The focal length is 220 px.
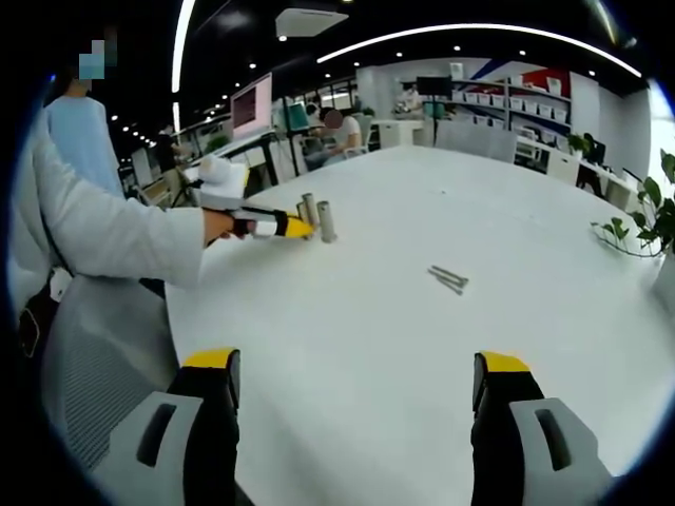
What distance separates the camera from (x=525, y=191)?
0.480 m

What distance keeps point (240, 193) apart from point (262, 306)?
15.7 cm

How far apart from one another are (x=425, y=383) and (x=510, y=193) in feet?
1.815

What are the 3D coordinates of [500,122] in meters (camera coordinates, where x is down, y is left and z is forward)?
(-2.929, -3.300, 3.386)

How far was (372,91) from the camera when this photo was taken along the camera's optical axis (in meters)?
4.668

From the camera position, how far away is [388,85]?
14.519 feet

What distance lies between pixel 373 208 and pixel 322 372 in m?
0.339

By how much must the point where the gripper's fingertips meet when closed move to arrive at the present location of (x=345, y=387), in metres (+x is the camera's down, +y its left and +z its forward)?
(0.051, 0.008, 0.043)

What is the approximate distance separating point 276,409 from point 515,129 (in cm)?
550.1

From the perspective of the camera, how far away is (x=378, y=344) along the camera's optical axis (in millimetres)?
201

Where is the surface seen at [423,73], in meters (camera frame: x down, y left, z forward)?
(-4.505, -1.811, 3.869)

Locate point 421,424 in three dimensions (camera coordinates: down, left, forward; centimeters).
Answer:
(13.2, -5.6, 13.1)

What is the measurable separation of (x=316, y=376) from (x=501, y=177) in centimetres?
75.3

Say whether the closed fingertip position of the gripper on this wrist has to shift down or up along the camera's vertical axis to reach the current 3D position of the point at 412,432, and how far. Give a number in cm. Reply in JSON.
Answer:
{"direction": "down", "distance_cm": 7.4}

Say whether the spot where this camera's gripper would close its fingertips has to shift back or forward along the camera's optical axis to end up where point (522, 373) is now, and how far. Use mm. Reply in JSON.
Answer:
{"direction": "back", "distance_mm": 71}

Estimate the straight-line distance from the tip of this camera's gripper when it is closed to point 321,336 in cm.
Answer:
9.8

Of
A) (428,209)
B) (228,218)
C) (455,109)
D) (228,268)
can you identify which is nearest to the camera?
(228,218)

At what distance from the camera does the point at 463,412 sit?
0.130 meters

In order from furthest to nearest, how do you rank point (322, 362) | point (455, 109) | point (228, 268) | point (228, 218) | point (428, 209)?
1. point (455, 109)
2. point (428, 209)
3. point (228, 268)
4. point (228, 218)
5. point (322, 362)

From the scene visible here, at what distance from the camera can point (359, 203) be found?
469mm

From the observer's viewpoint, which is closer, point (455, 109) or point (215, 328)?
point (215, 328)

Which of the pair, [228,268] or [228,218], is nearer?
[228,218]

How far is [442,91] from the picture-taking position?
109.58 inches

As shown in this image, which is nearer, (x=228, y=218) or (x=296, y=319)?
(x=296, y=319)

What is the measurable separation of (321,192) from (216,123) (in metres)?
5.550

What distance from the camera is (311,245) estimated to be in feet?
1.177

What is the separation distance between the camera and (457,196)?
45.9 centimetres
